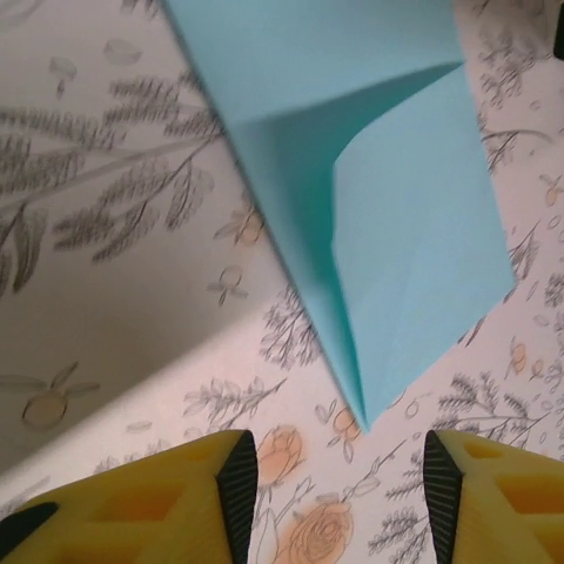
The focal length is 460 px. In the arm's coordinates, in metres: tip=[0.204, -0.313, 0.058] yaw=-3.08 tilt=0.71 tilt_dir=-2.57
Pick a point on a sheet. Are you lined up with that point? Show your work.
Sheet: pixel (363, 212)
Spot straight below the gripper: (244, 388)
Gap right in the image ~ 0.043 m
Gap up in the image ~ 0.049 m
Image right, in the arm's axes = (cos(yaw), sin(yaw)) = (cos(-3.08), sin(-3.08)) = (-0.998, -0.062)
Image up, in the arm's axes = (-sin(yaw), cos(yaw)) = (0.062, -0.998)
Move = gap right * image right + gap up * image up = 0.043 * (-0.998, -0.062) + 0.049 * (0.062, -0.998) = (-0.040, -0.052) m
New position = tip + move = (0.204, -0.313) + (-0.040, -0.052) = (0.164, -0.365) m
Distance to move = sqrt((-0.040)**2 + (-0.052)**2) = 0.066 m
Lined up (within 0.02 m)? 0.066 >= 0.02, so no
